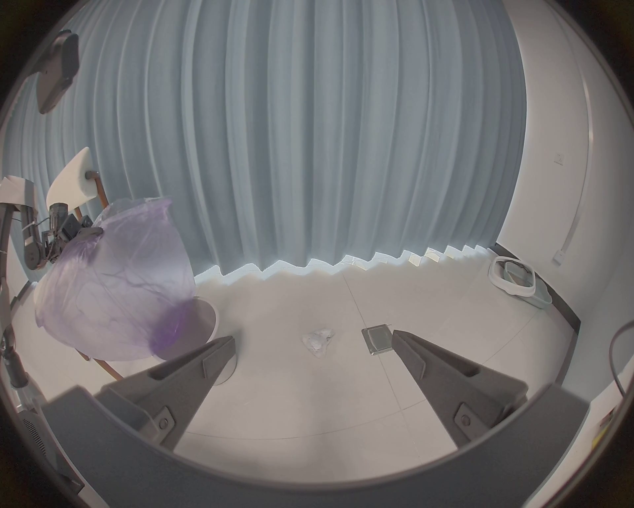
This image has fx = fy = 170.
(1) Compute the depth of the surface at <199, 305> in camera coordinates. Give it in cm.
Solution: About 45.4 centimeters.
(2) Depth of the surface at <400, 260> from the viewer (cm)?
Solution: About 99.5 centimeters.
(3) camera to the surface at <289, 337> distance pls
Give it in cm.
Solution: About 59.4 centimeters.
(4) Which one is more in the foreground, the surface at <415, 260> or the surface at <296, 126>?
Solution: The surface at <296, 126>.
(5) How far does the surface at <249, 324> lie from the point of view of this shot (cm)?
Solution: About 63.0 centimeters.
